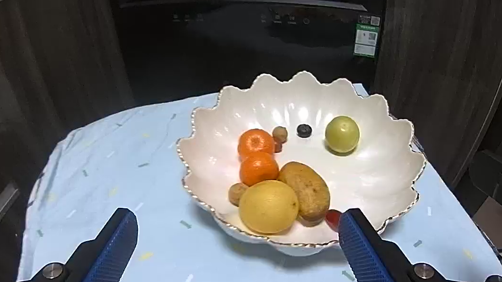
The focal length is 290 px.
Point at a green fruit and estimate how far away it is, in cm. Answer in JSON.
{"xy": [342, 132], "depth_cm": 35.9}
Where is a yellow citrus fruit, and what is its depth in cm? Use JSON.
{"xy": [269, 208], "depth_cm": 26.5}
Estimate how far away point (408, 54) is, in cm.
49.2
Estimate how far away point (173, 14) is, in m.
0.578
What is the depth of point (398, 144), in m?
0.328
